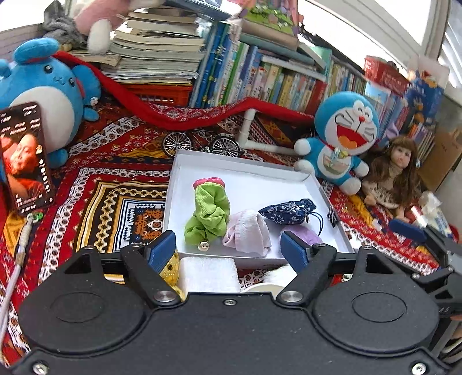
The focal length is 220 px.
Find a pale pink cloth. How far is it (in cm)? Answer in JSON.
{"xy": [248, 232], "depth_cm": 27.2}
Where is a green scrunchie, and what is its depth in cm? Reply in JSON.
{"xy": [209, 213], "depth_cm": 25.8}
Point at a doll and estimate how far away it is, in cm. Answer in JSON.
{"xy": [396, 172], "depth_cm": 50.0}
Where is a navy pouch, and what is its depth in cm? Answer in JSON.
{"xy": [289, 212], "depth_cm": 31.4}
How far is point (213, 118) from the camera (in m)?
0.48
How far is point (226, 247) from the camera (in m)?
0.29
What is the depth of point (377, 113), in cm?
61.4
